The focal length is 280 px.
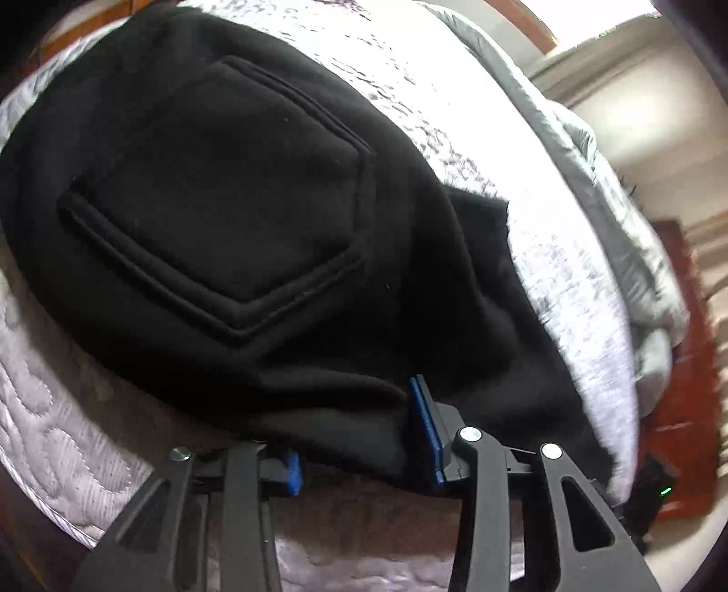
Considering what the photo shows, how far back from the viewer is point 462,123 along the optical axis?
32.6cm

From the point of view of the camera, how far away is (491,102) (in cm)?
55.3

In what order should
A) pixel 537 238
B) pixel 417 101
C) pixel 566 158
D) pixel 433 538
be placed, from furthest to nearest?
1. pixel 566 158
2. pixel 537 238
3. pixel 417 101
4. pixel 433 538

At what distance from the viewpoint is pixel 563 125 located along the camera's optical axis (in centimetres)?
81.9

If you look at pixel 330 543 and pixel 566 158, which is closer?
pixel 330 543

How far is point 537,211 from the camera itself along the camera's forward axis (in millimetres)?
380

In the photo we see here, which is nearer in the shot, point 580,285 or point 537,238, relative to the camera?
point 537,238

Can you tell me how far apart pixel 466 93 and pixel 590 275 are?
20.10 inches

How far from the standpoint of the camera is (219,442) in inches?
3.80

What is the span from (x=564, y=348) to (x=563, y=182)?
769 mm

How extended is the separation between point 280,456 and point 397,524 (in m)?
0.104

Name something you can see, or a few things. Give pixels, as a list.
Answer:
- grey puffy blanket (592, 182)
- soft black pants (255, 255)
- big sewn pocket (219, 205)

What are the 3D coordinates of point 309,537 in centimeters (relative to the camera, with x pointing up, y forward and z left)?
(-11.0, 10.0, 2.6)

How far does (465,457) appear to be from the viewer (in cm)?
7.2

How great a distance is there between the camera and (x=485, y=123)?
418mm

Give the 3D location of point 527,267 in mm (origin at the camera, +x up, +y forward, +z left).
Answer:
(50, 290, -195)

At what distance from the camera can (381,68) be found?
26.1 centimetres

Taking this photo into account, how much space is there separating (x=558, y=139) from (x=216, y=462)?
46.62 inches
